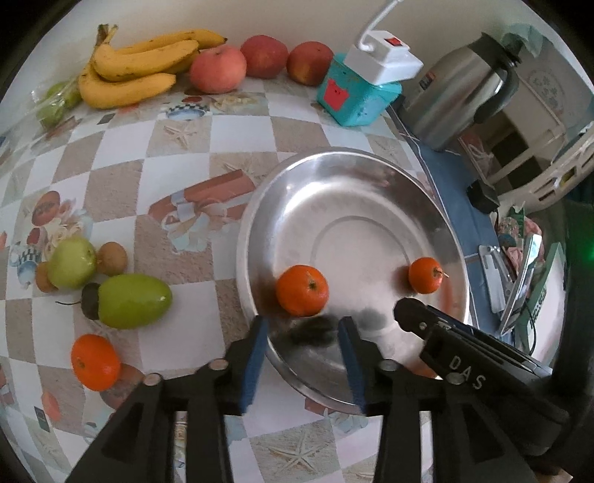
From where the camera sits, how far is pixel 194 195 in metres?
0.17

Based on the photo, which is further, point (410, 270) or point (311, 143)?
point (311, 143)

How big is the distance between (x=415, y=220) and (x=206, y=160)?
0.23m

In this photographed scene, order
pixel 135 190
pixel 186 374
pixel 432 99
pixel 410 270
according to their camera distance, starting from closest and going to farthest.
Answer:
pixel 186 374 < pixel 135 190 < pixel 410 270 < pixel 432 99

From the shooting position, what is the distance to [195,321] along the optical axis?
0.481ft

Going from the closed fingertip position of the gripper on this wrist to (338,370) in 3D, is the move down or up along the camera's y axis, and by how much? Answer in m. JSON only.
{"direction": "down", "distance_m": 0.050}

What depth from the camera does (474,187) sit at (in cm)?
31.1

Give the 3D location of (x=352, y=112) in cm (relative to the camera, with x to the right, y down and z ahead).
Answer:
(6.4, -18.7, 23.6)

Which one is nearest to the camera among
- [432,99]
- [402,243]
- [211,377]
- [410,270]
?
[211,377]

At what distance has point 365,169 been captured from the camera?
0.21 m

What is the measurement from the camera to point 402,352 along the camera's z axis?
18.7 centimetres

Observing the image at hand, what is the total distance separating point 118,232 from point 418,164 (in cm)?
37.7

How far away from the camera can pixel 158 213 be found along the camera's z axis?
0.16 m

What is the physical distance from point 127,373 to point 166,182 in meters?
0.16

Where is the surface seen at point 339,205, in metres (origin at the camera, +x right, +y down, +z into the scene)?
(0.037, -0.054, 0.213)

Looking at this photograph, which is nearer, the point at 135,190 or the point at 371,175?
the point at 135,190

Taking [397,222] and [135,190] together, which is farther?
[397,222]

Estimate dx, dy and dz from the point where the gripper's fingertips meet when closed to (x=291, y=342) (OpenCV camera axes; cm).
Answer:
(-0.6, 2.2, 2.3)

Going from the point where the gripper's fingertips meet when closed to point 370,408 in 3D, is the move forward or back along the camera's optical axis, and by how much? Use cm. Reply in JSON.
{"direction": "back", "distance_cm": 7.0}

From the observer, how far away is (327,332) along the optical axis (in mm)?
174

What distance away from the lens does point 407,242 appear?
0.749 feet

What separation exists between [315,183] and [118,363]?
218 mm

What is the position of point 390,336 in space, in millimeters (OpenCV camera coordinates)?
(82, 68, 190)

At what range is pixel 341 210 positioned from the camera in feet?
0.69

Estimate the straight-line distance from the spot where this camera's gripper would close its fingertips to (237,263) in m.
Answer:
0.05

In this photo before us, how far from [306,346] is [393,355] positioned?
0.09m

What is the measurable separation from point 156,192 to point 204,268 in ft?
0.27
